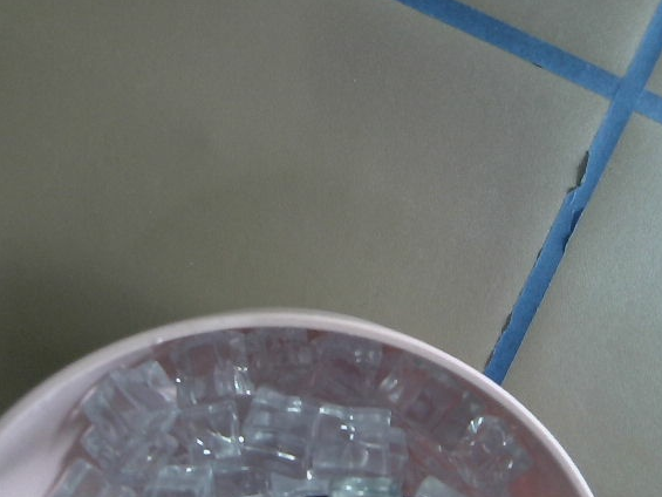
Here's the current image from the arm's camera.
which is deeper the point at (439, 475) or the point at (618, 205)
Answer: The point at (618, 205)
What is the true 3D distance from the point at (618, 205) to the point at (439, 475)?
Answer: 141 mm
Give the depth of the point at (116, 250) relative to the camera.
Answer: 233 mm
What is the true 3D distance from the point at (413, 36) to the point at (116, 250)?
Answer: 156 mm
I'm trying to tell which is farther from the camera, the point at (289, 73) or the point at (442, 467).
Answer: The point at (289, 73)
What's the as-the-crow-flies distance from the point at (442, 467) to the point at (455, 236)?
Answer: 97 mm
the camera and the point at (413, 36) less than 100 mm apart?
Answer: No
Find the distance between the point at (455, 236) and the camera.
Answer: 240 mm
